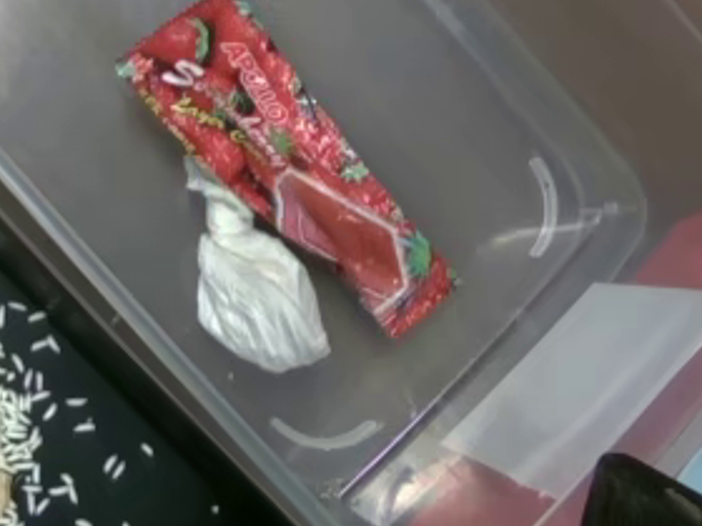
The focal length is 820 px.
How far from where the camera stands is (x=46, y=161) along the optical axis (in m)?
0.27

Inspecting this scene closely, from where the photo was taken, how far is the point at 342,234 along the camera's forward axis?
0.28 m

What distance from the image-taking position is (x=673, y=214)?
333 mm

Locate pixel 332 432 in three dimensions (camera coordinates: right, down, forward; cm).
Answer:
(-0.8, 6.0, 29.8)

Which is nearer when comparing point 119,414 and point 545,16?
point 119,414

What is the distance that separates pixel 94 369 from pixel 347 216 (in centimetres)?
10.2

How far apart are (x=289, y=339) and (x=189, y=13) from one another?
4.62 inches

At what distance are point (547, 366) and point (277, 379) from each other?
0.298 ft

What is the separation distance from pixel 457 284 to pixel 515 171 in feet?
0.20

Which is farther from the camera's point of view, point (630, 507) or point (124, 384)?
point (124, 384)

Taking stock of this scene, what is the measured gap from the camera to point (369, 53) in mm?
315

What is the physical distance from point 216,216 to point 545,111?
14.5cm

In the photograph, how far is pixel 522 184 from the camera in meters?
0.33

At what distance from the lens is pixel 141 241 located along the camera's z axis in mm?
278

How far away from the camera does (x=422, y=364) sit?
0.31 metres

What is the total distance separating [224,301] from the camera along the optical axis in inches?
10.49

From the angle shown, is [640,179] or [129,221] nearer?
[129,221]

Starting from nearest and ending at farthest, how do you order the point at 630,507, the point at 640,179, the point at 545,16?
the point at 630,507
the point at 545,16
the point at 640,179

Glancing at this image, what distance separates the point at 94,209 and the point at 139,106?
0.134ft

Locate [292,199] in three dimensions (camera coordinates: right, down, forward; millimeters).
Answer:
(-21, -22, 277)

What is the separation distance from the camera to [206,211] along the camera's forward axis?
11.20 inches

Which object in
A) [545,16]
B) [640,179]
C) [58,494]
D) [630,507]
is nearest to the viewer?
[630,507]

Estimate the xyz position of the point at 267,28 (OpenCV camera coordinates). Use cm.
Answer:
(-3.2, -8.8, 30.1)
